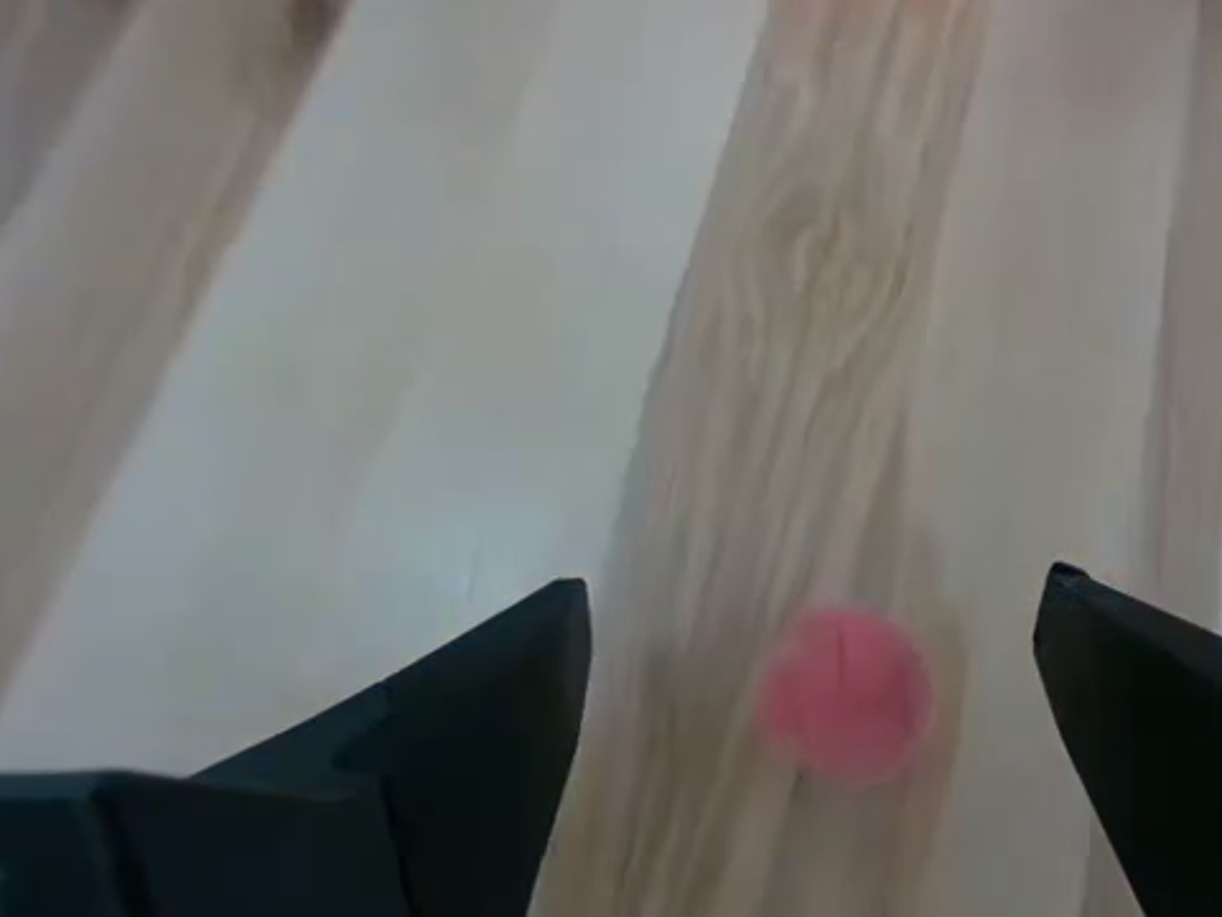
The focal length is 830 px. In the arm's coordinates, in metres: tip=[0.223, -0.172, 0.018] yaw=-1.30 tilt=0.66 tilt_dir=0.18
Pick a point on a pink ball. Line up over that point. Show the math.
Pink ball: at (843, 701)
Spot straight below the gripper: (779, 638)
Offset right in the picture ≈ 0.010 m
Offset up in the picture ≈ -0.011 m
Picture right, in the arm's axes = (cos(yaw), sin(yaw)) = (cos(-1.30), sin(-1.30)) = (0.267, -0.964)
Picture up, in the arm's axes = (-sin(yaw), cos(yaw)) = (0.964, 0.267)
Move = offset right · picture right + offset up · picture up = 0.010 · (0.267, -0.964) + (-0.011) · (0.964, 0.267) = (-0.008, -0.013) m
New position = tip + move = (0.223, -0.172) + (-0.008, -0.013) = (0.215, -0.185) m
Distance to move = √((-0.008)² + (-0.013)²) = 0.015 m
Lined up already (within 0.02 m)? 0.015 < 0.02, so yes
